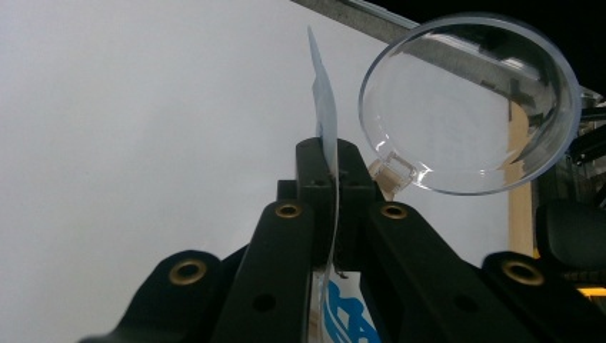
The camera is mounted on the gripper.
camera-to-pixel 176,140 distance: 252 mm.
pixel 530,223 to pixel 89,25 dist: 458 mm.
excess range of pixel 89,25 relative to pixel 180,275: 219 mm.
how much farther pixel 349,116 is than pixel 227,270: 239 mm.
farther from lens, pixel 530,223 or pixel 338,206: Pixel 530,223.
